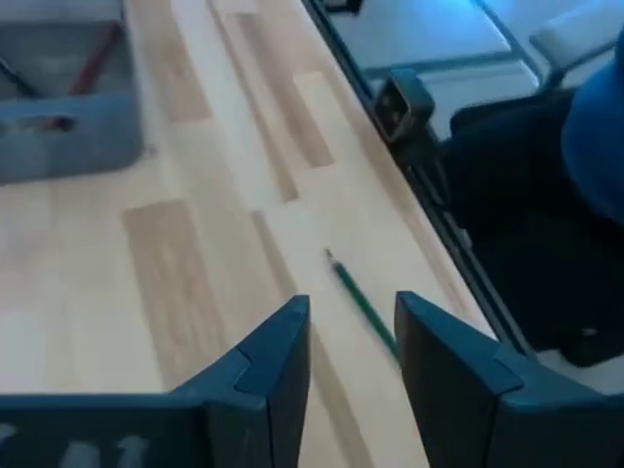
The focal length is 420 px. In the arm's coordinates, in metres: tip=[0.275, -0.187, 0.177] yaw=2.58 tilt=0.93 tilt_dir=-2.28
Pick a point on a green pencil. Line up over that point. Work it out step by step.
Green pencil: at (338, 267)
Spot straight below the gripper: (271, 424)
Gap right in the picture ≈ 0.043 m
Gap up in the picture ≈ 0.108 m
Picture right, in the arm's axes = (cos(yaw), sin(yaw)) = (cos(2.58), sin(2.58)) = (-0.846, 0.533)
Picture up, in the arm's axes = (-sin(yaw), cos(yaw)) = (-0.533, -0.846)
Move = gap right × picture right + gap up × picture up = 0.043 × (-0.846, 0.533) + 0.108 × (-0.533, -0.846) = (-0.094, -0.068) m
Goal = tip + move = (0.275, -0.187) + (-0.094, -0.068) = (0.181, -0.255) m
Distance to move = √((-0.094)² + (-0.068)²) = 0.116 m
Lined up before moving (within 0.02 m)? 0.116 ≥ 0.02, so no
